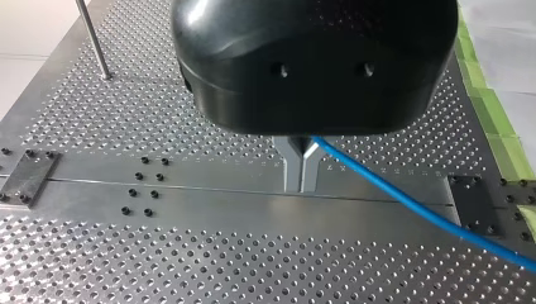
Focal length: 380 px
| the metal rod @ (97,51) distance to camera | 66.0cm. |
